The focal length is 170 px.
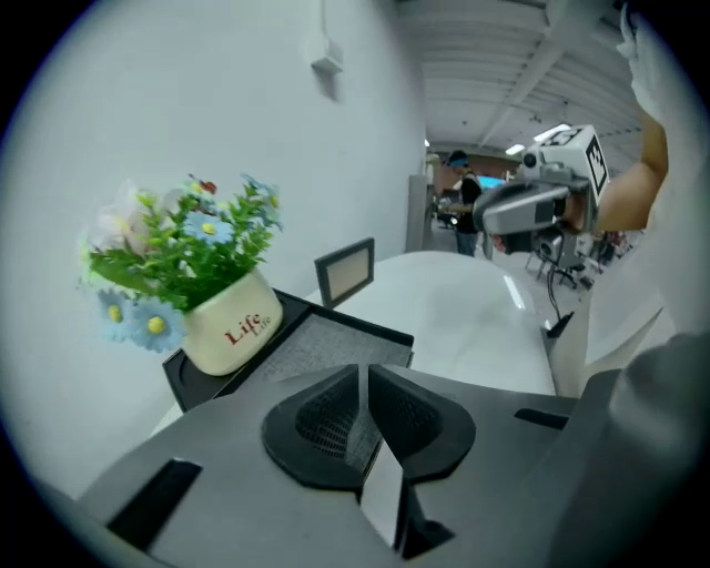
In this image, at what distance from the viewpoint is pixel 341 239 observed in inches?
20.43

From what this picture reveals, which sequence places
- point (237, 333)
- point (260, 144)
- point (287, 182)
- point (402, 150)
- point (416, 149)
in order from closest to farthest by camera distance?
point (237, 333) → point (260, 144) → point (287, 182) → point (402, 150) → point (416, 149)

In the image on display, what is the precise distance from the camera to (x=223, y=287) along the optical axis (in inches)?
4.83

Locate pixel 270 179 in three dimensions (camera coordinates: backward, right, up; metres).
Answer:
(-0.253, -0.160, 0.189)

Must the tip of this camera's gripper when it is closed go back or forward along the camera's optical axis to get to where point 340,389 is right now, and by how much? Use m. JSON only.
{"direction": "back", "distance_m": 0.025}

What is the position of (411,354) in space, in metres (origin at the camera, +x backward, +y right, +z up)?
(-0.182, 0.060, -0.083)

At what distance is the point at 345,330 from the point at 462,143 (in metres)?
5.024

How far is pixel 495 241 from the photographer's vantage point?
0.167m

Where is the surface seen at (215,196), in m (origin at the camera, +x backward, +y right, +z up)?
(-0.181, -0.206, 0.125)

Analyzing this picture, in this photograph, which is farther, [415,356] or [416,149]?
[416,149]

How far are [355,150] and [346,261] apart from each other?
41.0 centimetres

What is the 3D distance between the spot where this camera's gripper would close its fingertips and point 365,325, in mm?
94

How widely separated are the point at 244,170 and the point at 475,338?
1.587 feet

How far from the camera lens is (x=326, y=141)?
34.3 cm

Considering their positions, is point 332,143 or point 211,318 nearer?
point 211,318

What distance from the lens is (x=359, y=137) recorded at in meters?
0.457

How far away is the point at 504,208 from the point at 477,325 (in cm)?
24.4

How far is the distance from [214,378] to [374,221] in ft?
2.367

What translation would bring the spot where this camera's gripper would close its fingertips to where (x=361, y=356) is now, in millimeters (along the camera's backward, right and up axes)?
(-69, -6, -29)

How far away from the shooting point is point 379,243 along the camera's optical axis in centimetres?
82.5

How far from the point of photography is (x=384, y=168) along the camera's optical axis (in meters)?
0.673

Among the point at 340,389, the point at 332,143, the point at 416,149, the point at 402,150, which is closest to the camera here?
the point at 340,389

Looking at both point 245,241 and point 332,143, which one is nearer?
point 245,241

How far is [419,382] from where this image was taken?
3.05 inches

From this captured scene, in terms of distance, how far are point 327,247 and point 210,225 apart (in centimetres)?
37.8

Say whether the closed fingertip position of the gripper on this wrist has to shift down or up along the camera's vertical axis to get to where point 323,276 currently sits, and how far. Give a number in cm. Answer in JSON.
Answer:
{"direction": "up", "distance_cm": 6.5}

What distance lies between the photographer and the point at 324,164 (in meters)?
0.364
